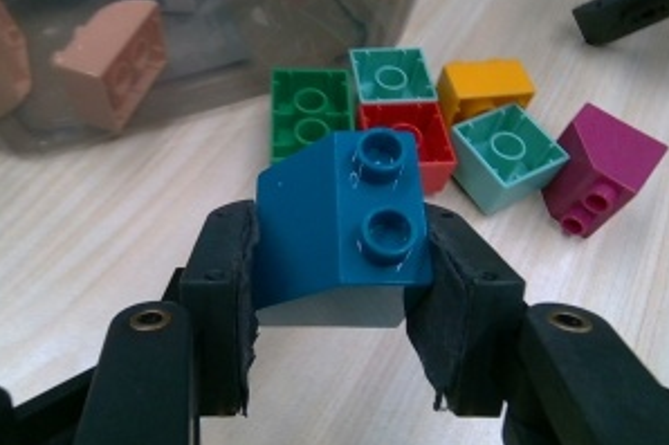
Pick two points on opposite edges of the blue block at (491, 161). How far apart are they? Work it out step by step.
Physical size: about 3.7 cm
Edges: (463, 185), (536, 125)
Apparent size = sqrt((536 - 463)^2 + (185 - 125)^2) = 94 px
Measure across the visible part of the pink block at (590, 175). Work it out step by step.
Physical size: about 4.2 cm
Edges: (560, 222), (626, 123)
Apparent size = sqrt((626 - 560)^2 + (222 - 123)^2) = 119 px
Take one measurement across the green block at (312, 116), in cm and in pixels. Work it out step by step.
Physical size: about 3.2 cm
Edges: (272, 116), (353, 116)
Apparent size = 353 - 272 = 81 px
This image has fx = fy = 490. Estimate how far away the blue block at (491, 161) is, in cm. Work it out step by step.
Depth = focal length * physical size / apparent size = 490 * 3.7 / 94 = 19.3 cm
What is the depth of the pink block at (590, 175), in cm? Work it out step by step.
Depth = focal length * physical size / apparent size = 490 * 4.2 / 119 = 17.3 cm
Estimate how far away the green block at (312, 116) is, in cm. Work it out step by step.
Depth = focal length * physical size / apparent size = 490 * 3.2 / 81 = 19.4 cm
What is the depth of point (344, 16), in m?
0.20
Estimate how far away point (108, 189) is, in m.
0.20
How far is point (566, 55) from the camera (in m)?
0.25
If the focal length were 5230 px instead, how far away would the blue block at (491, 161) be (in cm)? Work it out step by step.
Depth = focal length * physical size / apparent size = 5230 * 3.7 / 94 = 205.9 cm
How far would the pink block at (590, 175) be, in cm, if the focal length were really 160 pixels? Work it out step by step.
Depth = focal length * physical size / apparent size = 160 * 4.2 / 119 = 5.6 cm
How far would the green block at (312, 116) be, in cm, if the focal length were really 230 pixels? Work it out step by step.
Depth = focal length * physical size / apparent size = 230 * 3.2 / 81 = 9.1 cm
